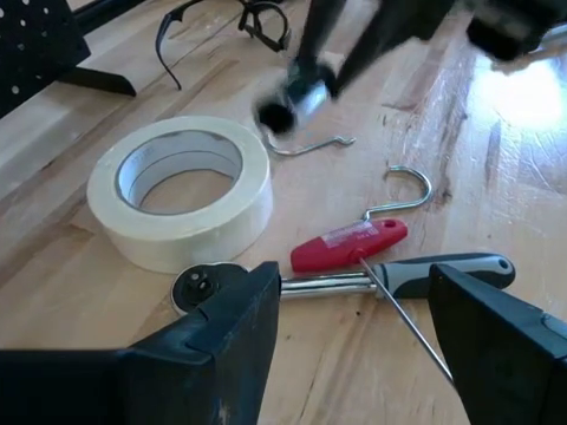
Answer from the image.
A straight line from the dark grip located at x=401, y=278 to the tape located at x=178, y=190 would be 6.8 inches long.
Between the dark grip located at x=401, y=278 and the tape located at x=178, y=190, the nearer to the camera turns out to be the dark grip.
Along the camera's viewing axis, the spot at pixel x=402, y=405 is 7.3 inches out.
The distance from the camera to the spot at pixel x=7, y=24 exceeds that to the spot at pixel x=473, y=247 by 3.0 inches.
The spot at pixel x=515, y=198 has a depth from the camera of 10.6 inches.
